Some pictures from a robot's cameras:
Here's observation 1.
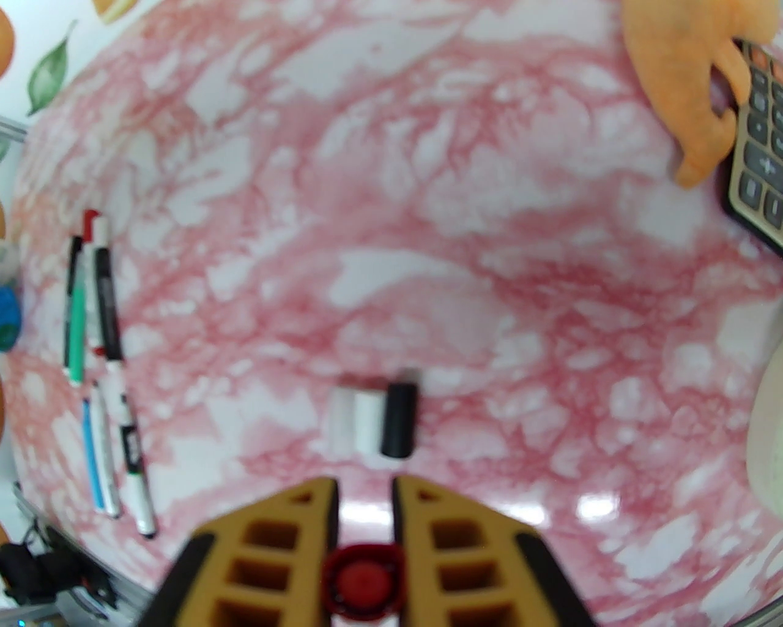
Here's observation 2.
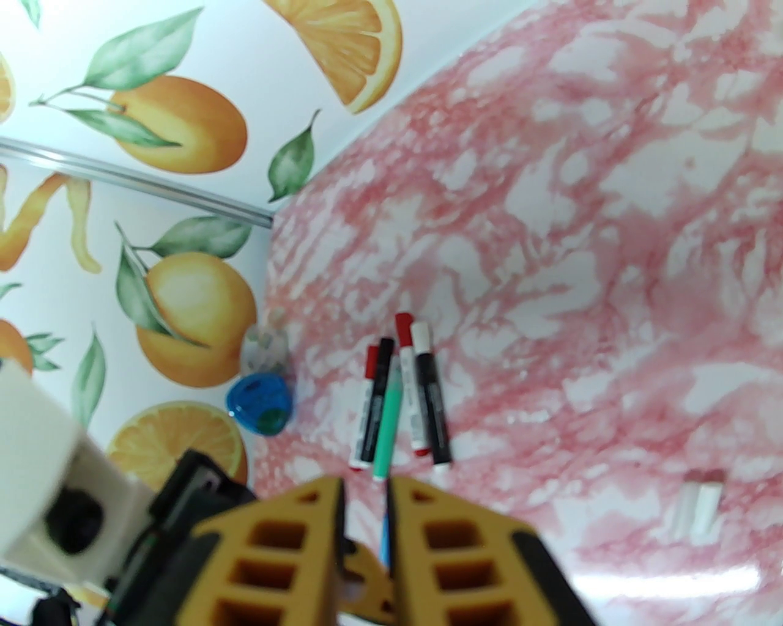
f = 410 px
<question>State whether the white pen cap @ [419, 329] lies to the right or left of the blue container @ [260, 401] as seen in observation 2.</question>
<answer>Right.</answer>
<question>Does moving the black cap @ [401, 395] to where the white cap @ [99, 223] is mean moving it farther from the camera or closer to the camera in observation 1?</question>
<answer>Farther.</answer>
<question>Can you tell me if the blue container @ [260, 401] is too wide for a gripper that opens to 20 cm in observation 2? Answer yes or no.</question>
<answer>No.</answer>
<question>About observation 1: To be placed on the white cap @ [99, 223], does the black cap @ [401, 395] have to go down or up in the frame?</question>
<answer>Up.</answer>
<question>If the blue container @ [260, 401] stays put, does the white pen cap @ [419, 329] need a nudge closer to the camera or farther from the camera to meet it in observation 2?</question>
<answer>Farther.</answer>
